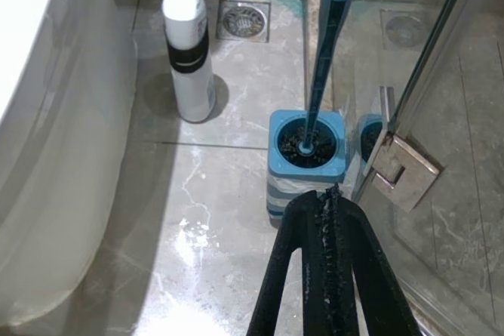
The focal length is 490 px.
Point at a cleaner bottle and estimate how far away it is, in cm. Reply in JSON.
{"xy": [183, 4], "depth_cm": 63.9}
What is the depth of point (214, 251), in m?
0.756
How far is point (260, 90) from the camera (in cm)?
88.2
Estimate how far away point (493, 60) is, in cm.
33.5
